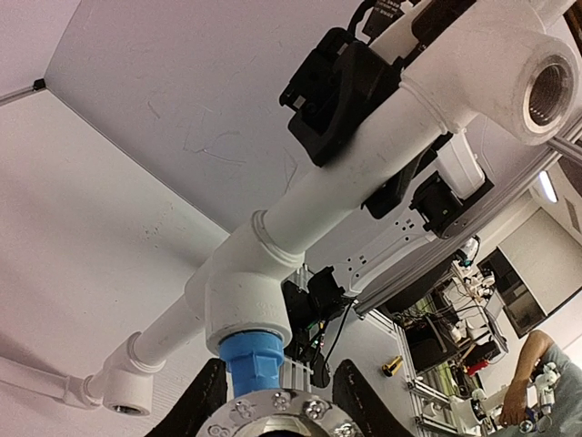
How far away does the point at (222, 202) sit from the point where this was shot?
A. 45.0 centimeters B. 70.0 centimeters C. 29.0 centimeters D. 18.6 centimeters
B
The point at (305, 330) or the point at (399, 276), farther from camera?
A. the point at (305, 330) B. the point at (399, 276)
B
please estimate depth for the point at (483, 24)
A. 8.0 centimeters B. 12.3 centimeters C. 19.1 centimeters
A
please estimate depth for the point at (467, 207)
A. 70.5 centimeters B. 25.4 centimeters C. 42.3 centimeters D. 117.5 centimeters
C
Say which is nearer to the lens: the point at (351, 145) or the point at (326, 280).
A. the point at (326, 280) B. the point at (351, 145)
B
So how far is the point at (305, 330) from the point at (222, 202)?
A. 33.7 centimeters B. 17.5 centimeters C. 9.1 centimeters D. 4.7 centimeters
A
